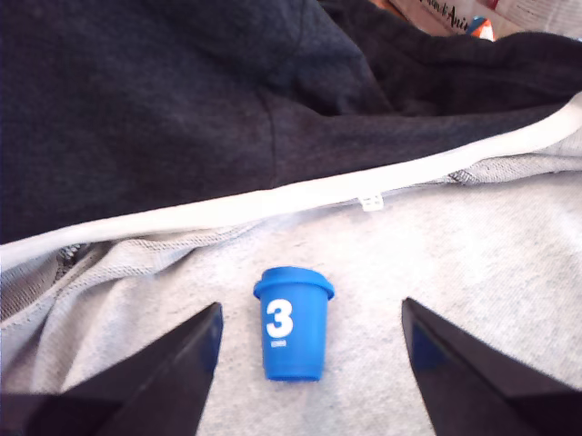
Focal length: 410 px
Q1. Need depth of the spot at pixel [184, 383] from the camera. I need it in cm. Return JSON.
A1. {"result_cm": 10.2}

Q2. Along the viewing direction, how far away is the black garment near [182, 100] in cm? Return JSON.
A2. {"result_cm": 18.4}

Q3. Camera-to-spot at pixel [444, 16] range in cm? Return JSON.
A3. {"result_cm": 34.2}

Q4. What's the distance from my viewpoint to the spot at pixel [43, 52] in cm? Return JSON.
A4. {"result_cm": 15.8}

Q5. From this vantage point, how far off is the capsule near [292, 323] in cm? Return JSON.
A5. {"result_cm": 17.4}

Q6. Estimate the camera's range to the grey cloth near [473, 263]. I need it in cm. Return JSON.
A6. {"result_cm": 21.9}

